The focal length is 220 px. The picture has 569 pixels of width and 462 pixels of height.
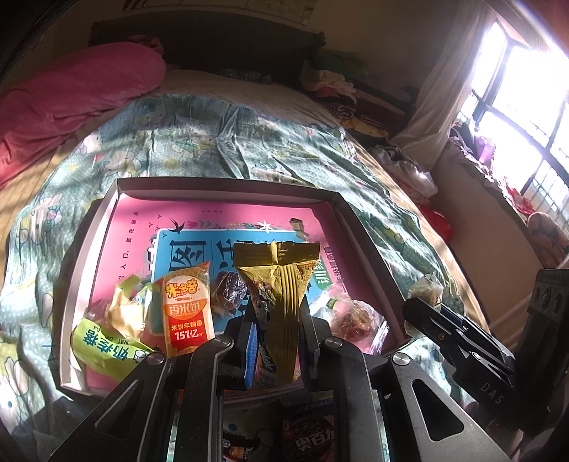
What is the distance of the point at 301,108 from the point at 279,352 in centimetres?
104.7

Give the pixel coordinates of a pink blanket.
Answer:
(71, 92)

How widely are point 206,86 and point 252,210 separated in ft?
3.07

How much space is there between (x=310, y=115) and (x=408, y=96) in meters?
1.33

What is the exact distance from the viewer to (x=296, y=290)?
0.10 m

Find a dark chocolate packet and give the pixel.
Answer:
(313, 441)

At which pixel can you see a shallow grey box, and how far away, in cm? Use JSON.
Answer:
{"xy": [228, 185], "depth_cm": 26.0}

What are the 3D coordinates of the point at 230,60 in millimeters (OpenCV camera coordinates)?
(-400, -1496, 1299)

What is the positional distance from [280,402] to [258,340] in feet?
0.28

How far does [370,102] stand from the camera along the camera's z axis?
4.404 ft

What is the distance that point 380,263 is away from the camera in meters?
0.23

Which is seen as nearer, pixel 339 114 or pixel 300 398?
pixel 300 398

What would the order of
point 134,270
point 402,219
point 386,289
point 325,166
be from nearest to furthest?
point 134,270
point 386,289
point 402,219
point 325,166

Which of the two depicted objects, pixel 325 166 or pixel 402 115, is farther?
pixel 402 115

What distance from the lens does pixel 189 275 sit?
0.16 metres

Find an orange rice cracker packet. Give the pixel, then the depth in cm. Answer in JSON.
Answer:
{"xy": [187, 306], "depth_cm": 14.2}

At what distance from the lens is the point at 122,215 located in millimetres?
199

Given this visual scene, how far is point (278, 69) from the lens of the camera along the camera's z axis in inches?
55.86

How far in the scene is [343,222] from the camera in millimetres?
292

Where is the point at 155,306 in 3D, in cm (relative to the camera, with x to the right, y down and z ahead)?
(-9.9, 5.0, 14.9)

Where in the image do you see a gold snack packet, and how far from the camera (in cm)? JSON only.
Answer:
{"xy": [281, 284], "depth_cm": 9.4}

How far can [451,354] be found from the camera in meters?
0.10
